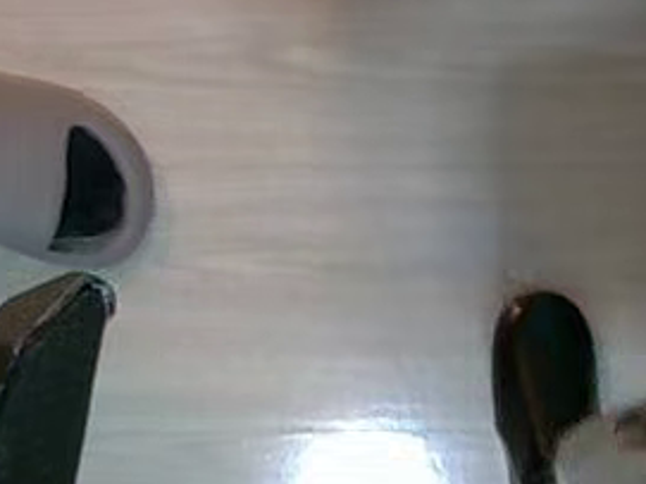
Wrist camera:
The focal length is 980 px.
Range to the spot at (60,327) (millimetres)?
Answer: That's 94 millimetres.
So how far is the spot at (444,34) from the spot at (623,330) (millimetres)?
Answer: Around 226 millimetres.
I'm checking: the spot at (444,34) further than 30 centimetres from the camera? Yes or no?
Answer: Yes.
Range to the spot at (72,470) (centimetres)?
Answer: Roughly 10.1 centimetres.
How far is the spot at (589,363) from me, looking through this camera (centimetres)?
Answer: I'd estimate 62.5 centimetres.
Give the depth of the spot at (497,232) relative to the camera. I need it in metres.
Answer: It's roughly 0.640 metres from the lens.
